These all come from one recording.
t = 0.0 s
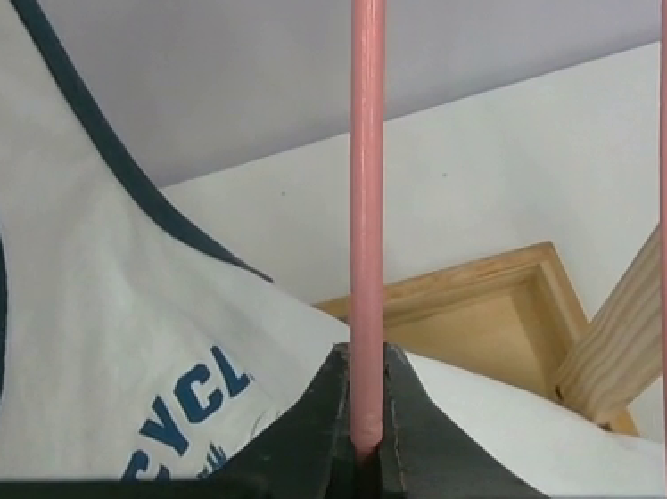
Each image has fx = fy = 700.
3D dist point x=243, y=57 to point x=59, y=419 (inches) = 15
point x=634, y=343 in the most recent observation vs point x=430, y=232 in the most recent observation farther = point x=430, y=232 in the most recent observation
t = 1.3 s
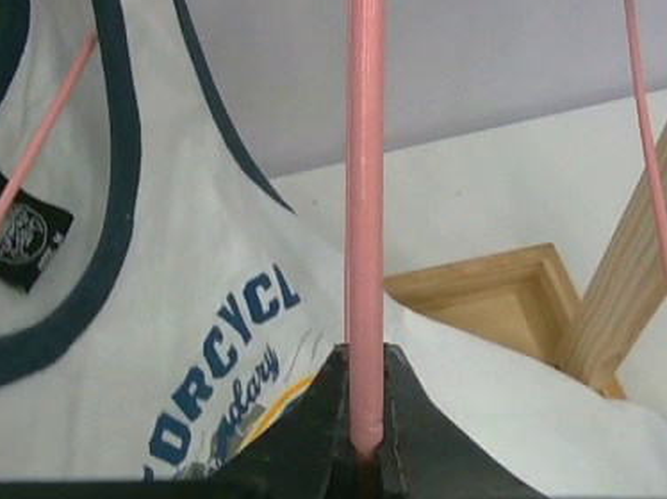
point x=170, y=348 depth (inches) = 12
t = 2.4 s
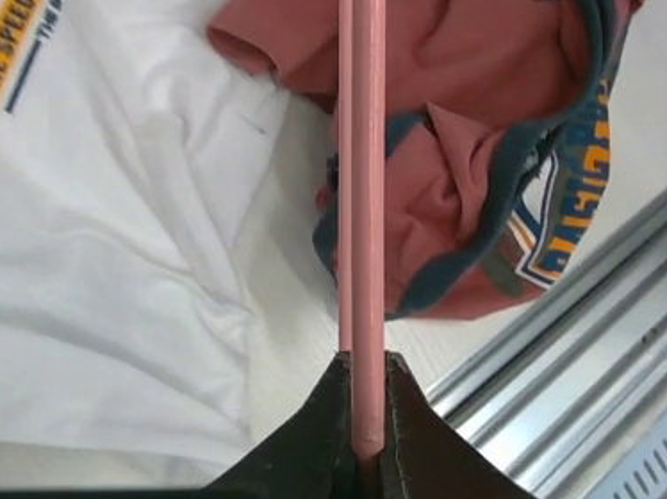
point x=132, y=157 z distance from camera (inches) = 12
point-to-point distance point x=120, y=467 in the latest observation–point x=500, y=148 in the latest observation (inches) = 9
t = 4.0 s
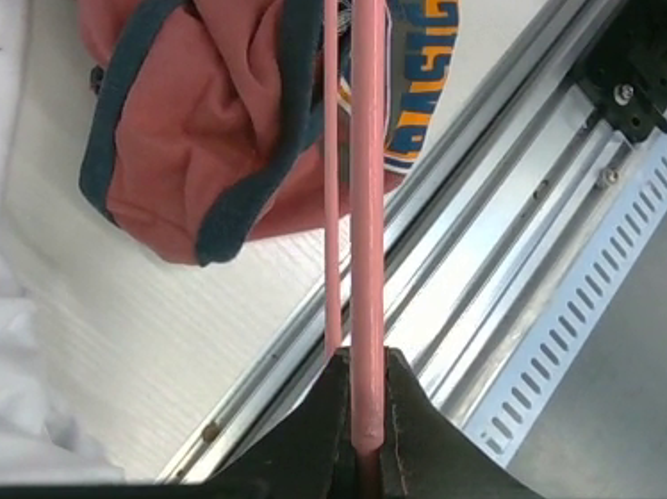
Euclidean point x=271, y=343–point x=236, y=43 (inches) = 6
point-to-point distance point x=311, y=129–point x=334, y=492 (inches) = 8
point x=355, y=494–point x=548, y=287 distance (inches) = 14
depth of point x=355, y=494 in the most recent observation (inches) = 3
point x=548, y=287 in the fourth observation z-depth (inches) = 16
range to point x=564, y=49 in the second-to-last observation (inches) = 15
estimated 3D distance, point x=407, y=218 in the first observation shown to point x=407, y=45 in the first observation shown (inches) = 6
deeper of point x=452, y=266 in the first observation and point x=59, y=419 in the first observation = point x=452, y=266 in the first observation
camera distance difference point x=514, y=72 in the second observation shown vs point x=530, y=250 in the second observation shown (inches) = 5
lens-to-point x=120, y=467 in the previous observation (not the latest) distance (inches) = 13
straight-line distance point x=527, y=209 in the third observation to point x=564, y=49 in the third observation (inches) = 4
